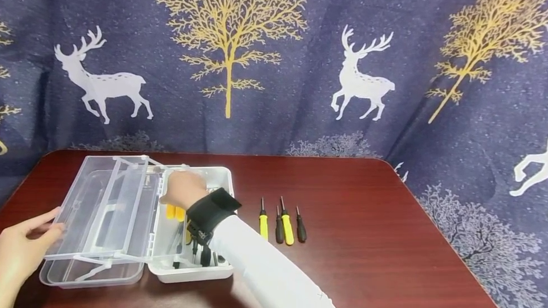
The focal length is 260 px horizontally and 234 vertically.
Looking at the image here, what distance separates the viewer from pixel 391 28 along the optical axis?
1.977 feet

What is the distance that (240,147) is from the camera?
0.765 meters

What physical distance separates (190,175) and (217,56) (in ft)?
0.995

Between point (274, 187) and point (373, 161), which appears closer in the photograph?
point (274, 187)

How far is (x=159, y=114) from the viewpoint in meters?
0.637

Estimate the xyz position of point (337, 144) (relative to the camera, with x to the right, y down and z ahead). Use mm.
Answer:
(190, -33, 821)

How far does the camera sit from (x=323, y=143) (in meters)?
0.806

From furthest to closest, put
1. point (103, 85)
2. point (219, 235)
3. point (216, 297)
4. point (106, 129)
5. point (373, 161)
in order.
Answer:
point (373, 161) > point (106, 129) > point (103, 85) > point (216, 297) > point (219, 235)

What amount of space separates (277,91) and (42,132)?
591 millimetres

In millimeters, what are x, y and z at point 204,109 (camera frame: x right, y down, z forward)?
(-178, -127, 654)

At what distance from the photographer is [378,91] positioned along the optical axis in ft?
2.318

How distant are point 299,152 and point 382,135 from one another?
0.810 ft

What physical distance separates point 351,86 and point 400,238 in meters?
0.420

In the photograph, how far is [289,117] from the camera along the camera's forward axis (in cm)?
70.3

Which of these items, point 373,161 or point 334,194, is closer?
point 334,194

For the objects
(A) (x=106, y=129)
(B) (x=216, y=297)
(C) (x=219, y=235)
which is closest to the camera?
(C) (x=219, y=235)

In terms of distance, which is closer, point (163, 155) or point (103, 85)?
point (103, 85)

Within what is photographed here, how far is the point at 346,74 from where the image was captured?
665 millimetres

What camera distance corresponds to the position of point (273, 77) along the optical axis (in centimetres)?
62.2

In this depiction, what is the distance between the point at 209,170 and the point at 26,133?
40.7 centimetres

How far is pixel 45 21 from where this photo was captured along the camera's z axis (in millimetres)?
456

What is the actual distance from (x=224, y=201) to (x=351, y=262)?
0.336 m

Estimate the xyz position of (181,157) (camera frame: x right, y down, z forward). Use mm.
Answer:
(-261, 11, 717)
